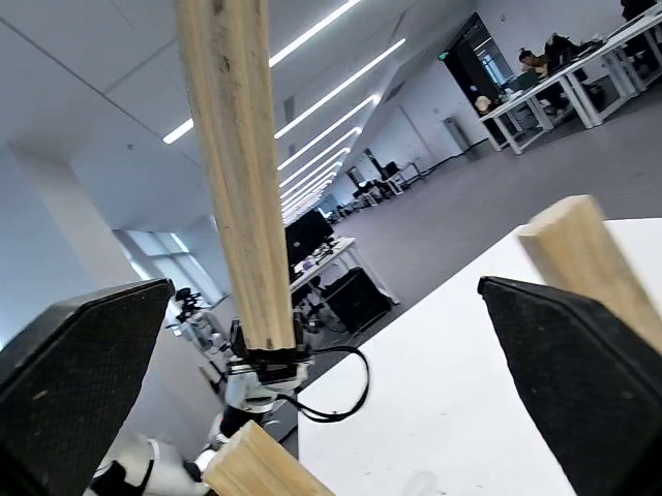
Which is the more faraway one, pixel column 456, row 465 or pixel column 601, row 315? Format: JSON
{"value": "pixel column 456, row 465"}

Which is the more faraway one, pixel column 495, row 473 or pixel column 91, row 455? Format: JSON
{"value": "pixel column 495, row 473"}

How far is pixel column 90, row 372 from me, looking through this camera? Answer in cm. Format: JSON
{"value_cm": 6.4}

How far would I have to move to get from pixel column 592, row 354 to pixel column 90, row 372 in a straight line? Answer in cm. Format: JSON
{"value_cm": 9.8}

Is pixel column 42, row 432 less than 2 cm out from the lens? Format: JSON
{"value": false}

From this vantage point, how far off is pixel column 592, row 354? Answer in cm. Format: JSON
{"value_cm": 5.8}

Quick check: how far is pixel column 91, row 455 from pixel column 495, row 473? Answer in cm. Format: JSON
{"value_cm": 37.0}

